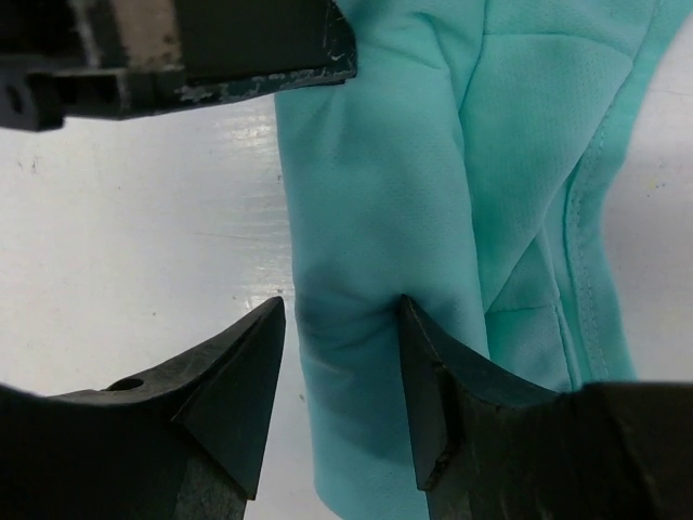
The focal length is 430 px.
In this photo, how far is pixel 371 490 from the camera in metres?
0.155

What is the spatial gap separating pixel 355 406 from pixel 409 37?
0.122 meters

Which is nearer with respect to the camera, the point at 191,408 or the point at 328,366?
the point at 191,408

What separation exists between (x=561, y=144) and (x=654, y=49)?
4.3 centimetres

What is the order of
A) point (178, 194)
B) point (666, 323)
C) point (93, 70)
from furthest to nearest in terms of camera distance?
point (178, 194) → point (666, 323) → point (93, 70)

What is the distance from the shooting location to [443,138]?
0.133m

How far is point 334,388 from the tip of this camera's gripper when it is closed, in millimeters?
27

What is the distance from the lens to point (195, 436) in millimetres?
71

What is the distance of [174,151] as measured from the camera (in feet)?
0.591

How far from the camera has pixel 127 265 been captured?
196 millimetres

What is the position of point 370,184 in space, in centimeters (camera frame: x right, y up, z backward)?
(0.5, 2.3, -13.4)

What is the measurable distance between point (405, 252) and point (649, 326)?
0.335 ft

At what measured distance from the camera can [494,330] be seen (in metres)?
0.162

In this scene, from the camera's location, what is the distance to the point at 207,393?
3.01 inches

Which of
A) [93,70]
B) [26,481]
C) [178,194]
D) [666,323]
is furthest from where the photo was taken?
[178,194]

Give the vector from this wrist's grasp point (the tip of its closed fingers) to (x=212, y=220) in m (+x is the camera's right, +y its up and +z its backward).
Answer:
(-0.056, 0.035, -0.034)

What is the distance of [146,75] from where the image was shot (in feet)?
0.217

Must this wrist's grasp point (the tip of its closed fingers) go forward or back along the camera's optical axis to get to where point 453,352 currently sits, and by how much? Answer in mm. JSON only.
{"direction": "back", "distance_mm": 53}

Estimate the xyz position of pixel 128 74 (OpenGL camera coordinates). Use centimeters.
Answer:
(-3.4, 2.8, -6.4)

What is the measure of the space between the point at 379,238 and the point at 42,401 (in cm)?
10.5

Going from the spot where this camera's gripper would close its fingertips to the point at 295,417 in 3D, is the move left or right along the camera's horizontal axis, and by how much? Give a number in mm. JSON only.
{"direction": "left", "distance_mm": 23}

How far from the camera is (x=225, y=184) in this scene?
7.05 inches

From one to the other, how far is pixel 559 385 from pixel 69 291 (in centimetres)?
22.3

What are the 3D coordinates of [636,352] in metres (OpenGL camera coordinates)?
(0.109, -0.037, -0.163)

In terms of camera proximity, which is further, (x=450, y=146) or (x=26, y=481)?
(x=450, y=146)

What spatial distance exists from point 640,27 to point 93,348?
0.261 metres
